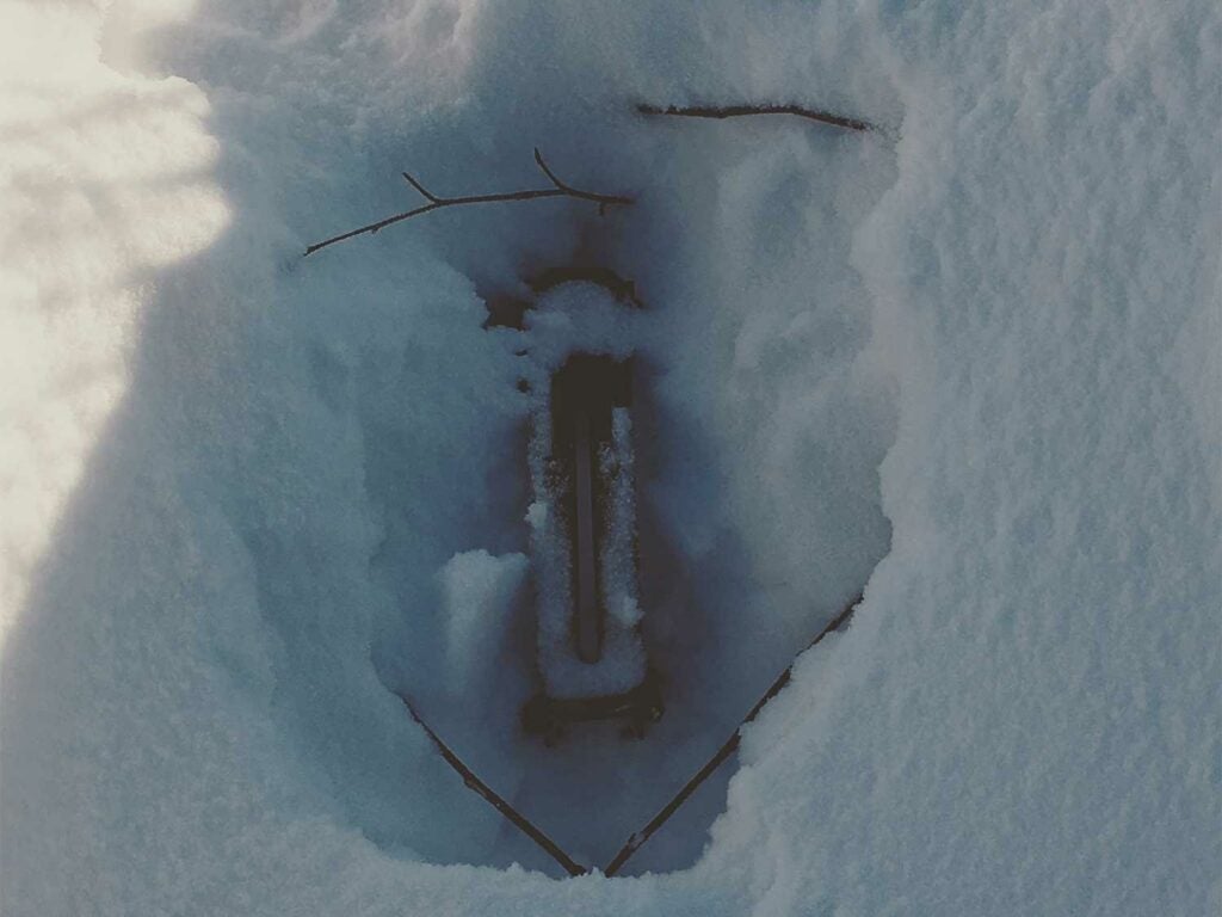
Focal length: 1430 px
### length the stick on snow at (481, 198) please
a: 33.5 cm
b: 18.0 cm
b

